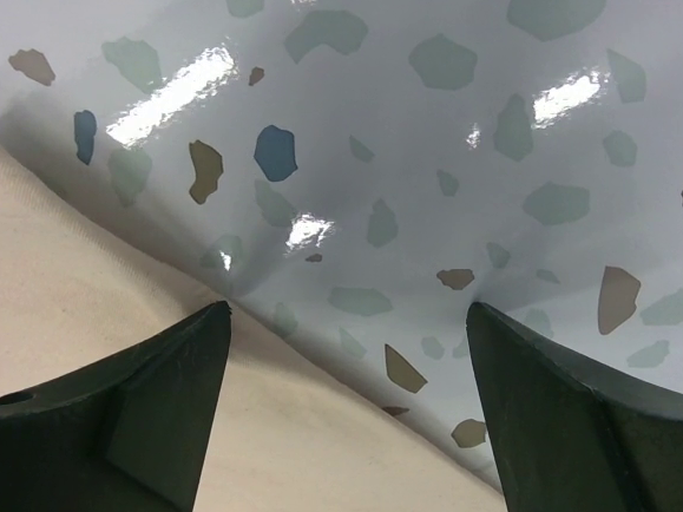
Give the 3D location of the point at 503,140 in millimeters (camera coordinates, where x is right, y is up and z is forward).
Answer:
(41, 29, 118)

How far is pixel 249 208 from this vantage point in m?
0.137

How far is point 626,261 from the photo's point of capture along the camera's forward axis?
133 millimetres

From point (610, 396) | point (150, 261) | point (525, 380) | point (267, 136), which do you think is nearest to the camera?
point (610, 396)

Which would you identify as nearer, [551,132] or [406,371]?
[551,132]

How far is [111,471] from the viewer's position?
0.076 m

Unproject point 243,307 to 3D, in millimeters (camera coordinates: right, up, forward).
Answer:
(-33, -17, 159)

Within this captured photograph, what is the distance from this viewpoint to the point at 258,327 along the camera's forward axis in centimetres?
16.3

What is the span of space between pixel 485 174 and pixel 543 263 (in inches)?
1.39

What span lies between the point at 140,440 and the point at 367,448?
0.429 feet

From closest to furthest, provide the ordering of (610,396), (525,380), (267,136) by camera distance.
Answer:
(610,396), (525,380), (267,136)

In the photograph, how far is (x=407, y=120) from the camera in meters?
0.117

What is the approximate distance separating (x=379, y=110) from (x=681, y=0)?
0.069 m

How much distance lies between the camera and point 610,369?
0.088 m

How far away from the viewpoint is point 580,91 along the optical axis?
0.109m

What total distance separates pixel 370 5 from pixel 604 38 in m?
0.053

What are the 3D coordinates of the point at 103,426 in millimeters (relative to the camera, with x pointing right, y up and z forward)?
(-38, -27, 74)

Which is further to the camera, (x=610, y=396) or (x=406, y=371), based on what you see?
(x=406, y=371)

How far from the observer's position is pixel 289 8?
0.347 ft

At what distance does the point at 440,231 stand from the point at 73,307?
0.412 ft

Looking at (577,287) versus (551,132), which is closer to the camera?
(551,132)

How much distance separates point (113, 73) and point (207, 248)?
0.179 feet

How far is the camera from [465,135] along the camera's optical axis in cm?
11.8
